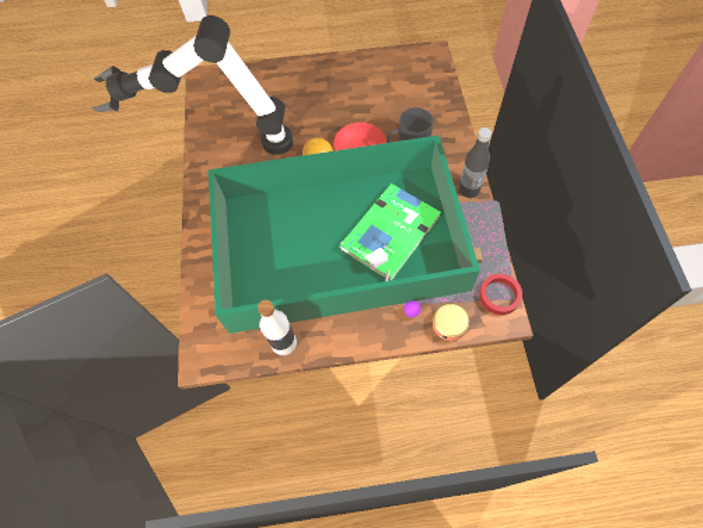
- I need to know: is the book at <391, 230> over 3 m from the camera? True or false?
- False
- I'd like the distance from the camera to the bottle at <276, 328>. Answer in metres. Tell me briefly.
- It's about 1.09 m away.
- Give me the depth of the point at <329, 219>. Answer in metres. Tell me briefly.
- The point at <329, 219> sits about 1.39 m away.
- Quick one: depth of the point at <231, 66>, in metres? Tell me briefly.
- 1.24 m, roughly.
- Is the camera closer to the can at <450, 321> than to the point at <307, 181>? True or false?
- True
- If I'm looking through this camera, how far away is the point at <447, 214>, in metres? Tell me briefly.
- Somewhere near 1.35 m.
- I'd like the distance from the camera to the point at <245, 214>. Answer in metres. Tell me briefly.
- Around 1.41 m.
